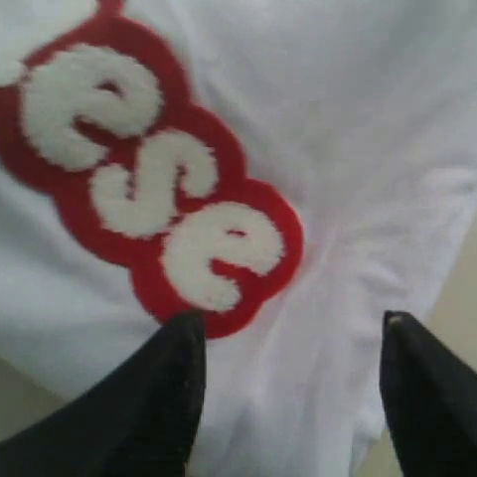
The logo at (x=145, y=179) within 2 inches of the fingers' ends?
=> No.
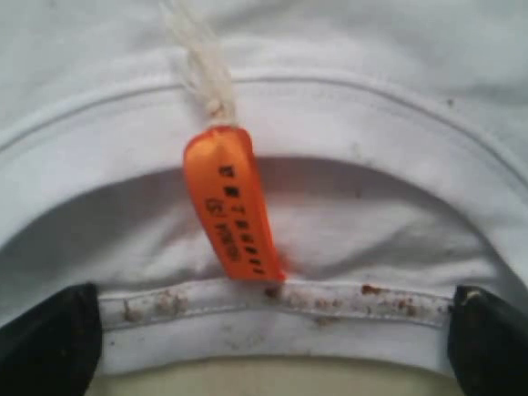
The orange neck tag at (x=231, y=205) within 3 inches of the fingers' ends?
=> Yes.
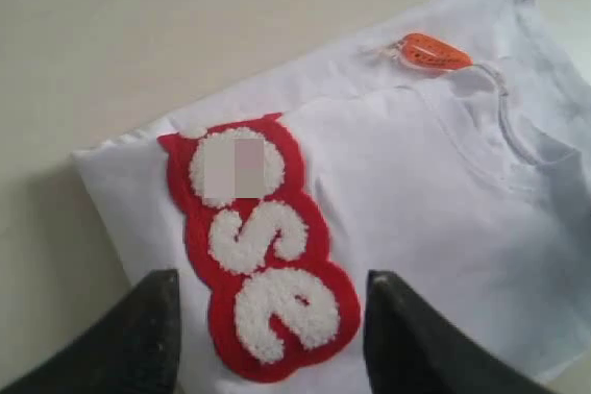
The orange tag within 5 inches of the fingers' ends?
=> No.
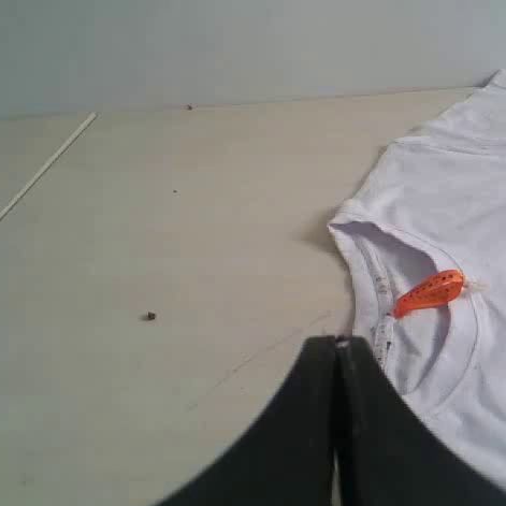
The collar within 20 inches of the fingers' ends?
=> Yes.
